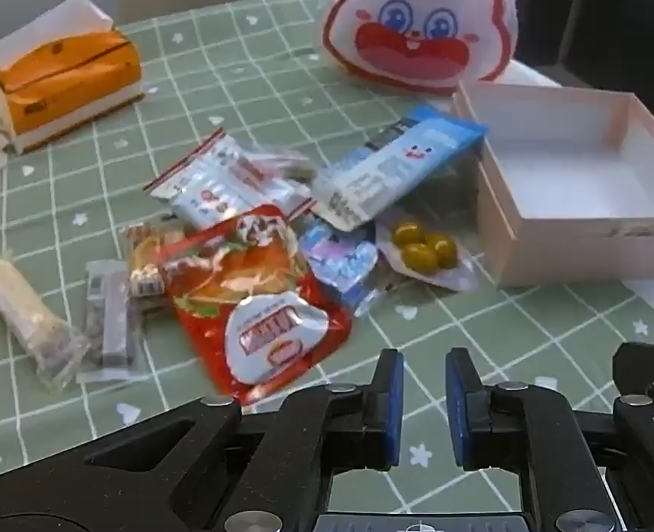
> The rabbit-face bag at pixel <424, 0> closer than the blue-and-white bar at pixel <398, 165>?
Nope
> What's the distance between the red pouch at pixel <259, 299> and the orange tissue box at pixel <66, 81>?
About 33.1 centimeters
> Please give distance of the blue-and-white bar at pixel <398, 165> from the rabbit-face bag at pixel <424, 0>.
About 21.6 centimeters
